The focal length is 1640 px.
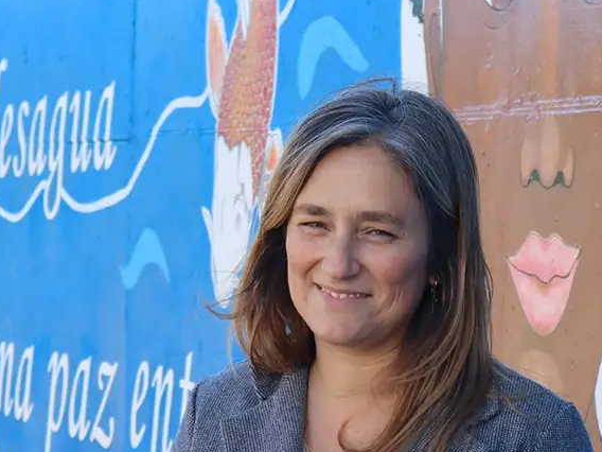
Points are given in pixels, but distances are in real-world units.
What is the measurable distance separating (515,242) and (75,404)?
2304 millimetres

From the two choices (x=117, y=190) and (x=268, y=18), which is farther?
(x=117, y=190)

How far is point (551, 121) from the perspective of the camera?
2.90 metres

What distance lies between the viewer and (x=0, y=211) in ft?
18.8

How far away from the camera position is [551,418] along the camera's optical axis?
1.81 m

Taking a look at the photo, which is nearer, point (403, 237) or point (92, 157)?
point (403, 237)

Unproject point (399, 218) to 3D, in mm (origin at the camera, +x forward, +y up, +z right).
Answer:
(1852, 9, 110)

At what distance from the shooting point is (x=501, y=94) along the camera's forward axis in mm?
3053

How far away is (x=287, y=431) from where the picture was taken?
1.94m

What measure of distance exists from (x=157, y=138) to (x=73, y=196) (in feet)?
2.26

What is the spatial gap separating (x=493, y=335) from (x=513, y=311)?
10 cm

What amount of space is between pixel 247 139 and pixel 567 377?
1356 mm

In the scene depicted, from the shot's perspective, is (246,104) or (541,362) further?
(246,104)

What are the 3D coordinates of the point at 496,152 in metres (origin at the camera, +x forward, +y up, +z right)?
(3.06, 0.14, 0.36)

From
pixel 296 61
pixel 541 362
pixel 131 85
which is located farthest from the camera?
pixel 131 85

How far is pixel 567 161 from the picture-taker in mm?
2844

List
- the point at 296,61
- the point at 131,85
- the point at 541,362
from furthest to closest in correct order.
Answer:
the point at 131,85, the point at 296,61, the point at 541,362

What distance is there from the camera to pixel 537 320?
2.91 meters

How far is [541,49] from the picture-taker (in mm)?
2943

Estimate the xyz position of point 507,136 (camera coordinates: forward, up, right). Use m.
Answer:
(3.03, 0.16, 0.37)

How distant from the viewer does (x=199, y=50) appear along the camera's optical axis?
4.28 metres

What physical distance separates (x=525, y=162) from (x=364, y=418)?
1.14 metres

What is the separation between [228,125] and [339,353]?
2.16 meters
